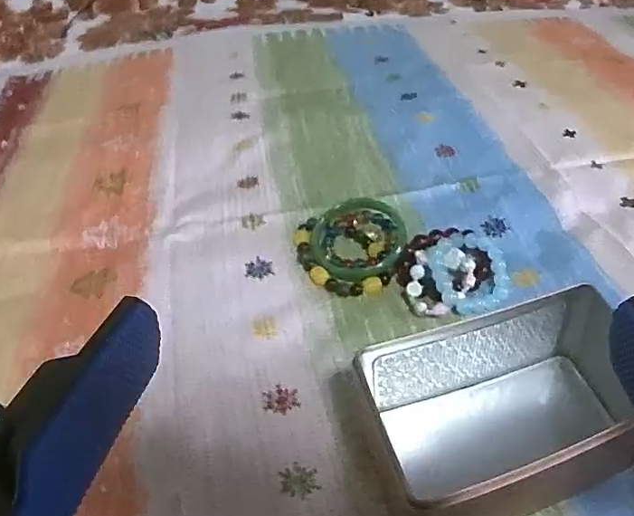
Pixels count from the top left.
Is the point at 74,90 nearer to the point the photo was taken from than the open silver tin box near 487,399? Write 1 for yes and 0 for no.

0

Hey, which is nearer the camera, the point at 288,273 or the point at 187,463?

point at 187,463

Work out how much farther the point at 208,367 lies from the camera than the point at 617,482 does. Measure in cm.

8.7

From where this photo was taken, how far away is the point at 389,222? Measure in cm.

45.0

Measure the straight-line distance from the point at 389,222 to the point at 617,482. Measure in cm.

26.8

Camera distance of the point at 175,111? Measure in cm.

61.3

